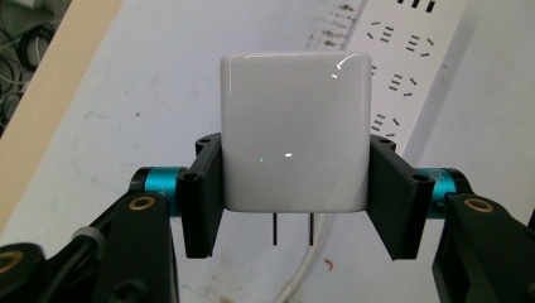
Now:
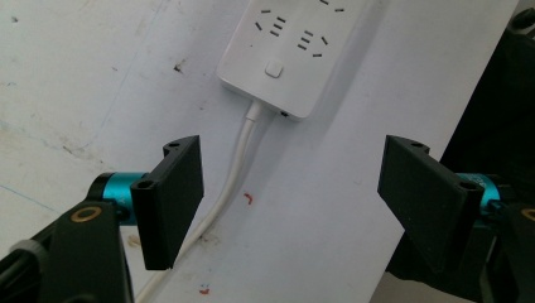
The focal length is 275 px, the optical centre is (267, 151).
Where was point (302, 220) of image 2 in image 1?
[382, 287]
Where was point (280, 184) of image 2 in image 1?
[359, 252]
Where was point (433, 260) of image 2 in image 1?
on the gripper
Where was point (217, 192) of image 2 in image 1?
[299, 258]
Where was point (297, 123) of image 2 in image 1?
hidden
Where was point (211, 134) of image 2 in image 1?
hidden
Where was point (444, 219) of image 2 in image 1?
on the gripper
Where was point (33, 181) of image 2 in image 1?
hidden
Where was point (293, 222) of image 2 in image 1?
[373, 290]
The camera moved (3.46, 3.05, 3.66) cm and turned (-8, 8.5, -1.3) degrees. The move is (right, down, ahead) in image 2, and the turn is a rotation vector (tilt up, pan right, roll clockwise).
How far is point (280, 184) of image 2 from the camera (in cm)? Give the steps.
Match in image 1: (359, 252)
Lens distortion: small
With the camera's turn undone = (359, 252) rotated by (8, -8.5, 1.3) degrees = (311, 209)
Parallax in x = 311 - 280 = 31 px
Pixels from centre = 311 - 267 = 44 px
Depth = (focal length * move right - pixels from centre * move ahead) / parallax = (275 * 3.46 - 44 * 3.66) / 31 = (951.5 - 161.04) / 31 = 790.46 / 31 = 25.5 cm
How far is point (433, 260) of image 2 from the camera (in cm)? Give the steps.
Match in image 1: it moves with the camera, so can't triangulate
Depth by eye: about 8.1 cm
